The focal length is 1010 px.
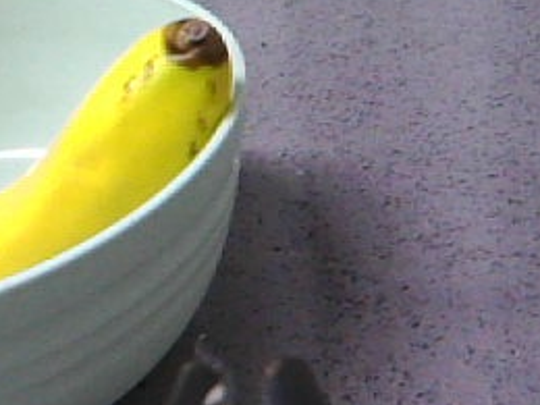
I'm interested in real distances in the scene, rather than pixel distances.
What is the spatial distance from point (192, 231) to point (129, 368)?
0.134 ft

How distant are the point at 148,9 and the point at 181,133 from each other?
0.093 metres

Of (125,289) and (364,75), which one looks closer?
(125,289)

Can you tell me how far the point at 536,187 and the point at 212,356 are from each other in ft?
0.474

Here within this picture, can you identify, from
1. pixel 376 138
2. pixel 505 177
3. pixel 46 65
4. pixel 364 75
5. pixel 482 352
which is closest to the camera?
pixel 482 352

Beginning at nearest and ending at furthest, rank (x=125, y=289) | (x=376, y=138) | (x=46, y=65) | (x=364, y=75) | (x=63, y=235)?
(x=125, y=289)
(x=63, y=235)
(x=46, y=65)
(x=376, y=138)
(x=364, y=75)

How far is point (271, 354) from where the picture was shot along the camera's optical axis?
0.329m

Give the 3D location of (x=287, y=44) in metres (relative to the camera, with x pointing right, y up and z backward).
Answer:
(0.009, 0.081, -0.517)

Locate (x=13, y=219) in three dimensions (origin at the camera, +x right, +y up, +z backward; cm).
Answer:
(-7.6, -0.5, -29.9)

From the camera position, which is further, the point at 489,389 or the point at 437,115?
the point at 437,115

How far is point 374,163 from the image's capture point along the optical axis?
41.6 centimetres

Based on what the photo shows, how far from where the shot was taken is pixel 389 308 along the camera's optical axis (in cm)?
34.2

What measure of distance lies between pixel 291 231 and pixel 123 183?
0.121m

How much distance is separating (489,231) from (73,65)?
16.3cm

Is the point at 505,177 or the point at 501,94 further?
the point at 501,94

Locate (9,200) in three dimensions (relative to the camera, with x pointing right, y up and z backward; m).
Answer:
(-0.079, 0.001, -0.306)

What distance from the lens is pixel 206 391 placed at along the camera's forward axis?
0.104 m

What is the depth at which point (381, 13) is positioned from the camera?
0.536m

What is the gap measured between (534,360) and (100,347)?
0.140m

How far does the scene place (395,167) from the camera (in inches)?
16.21

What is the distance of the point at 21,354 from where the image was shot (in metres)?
0.230

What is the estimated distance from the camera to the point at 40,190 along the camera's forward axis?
292 mm

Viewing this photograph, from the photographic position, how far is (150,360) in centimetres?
27.5
